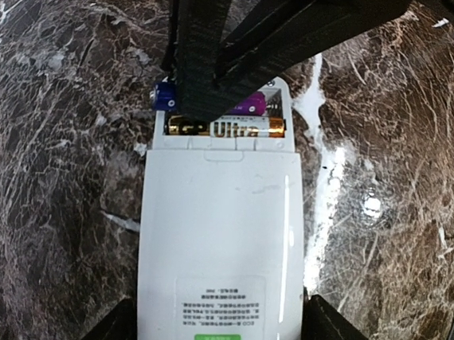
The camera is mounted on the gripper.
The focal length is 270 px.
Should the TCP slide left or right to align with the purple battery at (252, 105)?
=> I'd say right.
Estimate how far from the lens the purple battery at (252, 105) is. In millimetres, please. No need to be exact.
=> Maybe 97mm.
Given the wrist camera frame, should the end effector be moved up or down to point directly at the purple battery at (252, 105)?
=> It has to go up to point at the purple battery at (252, 105).
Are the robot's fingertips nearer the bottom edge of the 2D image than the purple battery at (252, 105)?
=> Yes.
